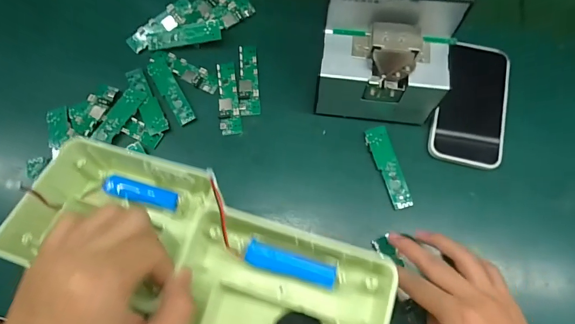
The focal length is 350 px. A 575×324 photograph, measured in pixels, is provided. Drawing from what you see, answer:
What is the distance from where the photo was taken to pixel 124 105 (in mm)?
403

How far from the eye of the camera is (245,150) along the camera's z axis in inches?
15.54

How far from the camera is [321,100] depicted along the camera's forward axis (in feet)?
1.30

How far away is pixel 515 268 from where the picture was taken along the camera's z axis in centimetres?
35.1

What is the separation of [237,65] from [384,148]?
0.20 metres

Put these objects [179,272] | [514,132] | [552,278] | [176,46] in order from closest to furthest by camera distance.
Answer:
[179,272] → [552,278] → [514,132] → [176,46]

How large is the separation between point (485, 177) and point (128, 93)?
40.8cm

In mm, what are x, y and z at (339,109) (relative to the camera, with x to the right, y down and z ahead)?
(59, -60, 401)

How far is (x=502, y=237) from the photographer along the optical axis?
0.36m

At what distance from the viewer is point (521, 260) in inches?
13.89

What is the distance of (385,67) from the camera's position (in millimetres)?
327

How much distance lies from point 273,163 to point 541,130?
303 millimetres

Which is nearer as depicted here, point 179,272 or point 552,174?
point 179,272

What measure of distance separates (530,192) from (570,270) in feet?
0.27

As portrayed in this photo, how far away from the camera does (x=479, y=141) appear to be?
0.39 meters

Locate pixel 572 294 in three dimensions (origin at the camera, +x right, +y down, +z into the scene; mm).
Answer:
(274, 127, 337)

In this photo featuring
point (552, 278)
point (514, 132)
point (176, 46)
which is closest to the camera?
point (552, 278)

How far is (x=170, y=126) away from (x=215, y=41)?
0.12 m

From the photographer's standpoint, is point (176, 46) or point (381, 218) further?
point (176, 46)

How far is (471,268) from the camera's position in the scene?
29.9 centimetres

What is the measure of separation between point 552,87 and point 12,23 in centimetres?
99.7

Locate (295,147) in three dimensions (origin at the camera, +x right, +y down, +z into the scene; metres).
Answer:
(0.009, -0.017, 0.400)

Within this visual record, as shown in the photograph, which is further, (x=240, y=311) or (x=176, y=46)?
(x=176, y=46)
